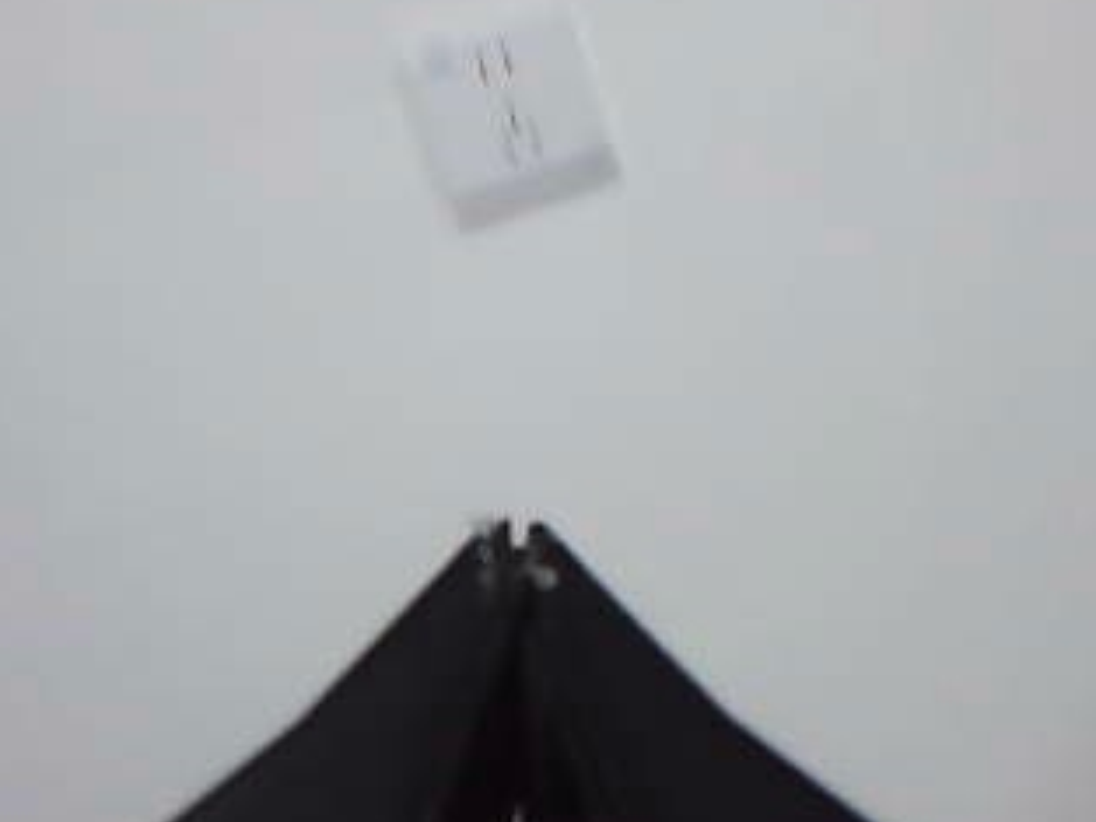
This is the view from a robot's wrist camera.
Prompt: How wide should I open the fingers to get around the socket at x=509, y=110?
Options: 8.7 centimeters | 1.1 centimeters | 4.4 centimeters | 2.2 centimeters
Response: 8.7 centimeters

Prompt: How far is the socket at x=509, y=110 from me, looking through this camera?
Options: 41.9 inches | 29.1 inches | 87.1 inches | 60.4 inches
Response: 29.1 inches

